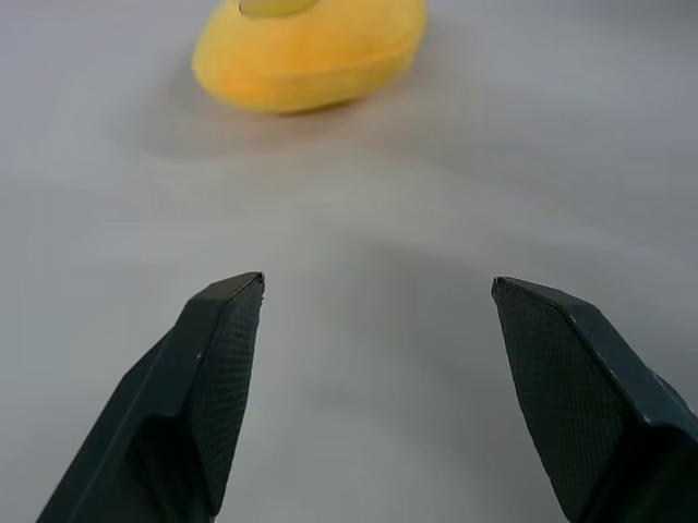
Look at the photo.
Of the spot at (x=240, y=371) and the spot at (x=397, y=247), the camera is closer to the spot at (x=240, y=371).
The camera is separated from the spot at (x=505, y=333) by 0.095 m.
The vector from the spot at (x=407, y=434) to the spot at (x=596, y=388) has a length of 0.045 m.
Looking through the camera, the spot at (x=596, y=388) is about 0.063 m away.
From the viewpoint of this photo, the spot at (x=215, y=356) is 0.067 m away.
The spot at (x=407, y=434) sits 0.096 m from the camera.
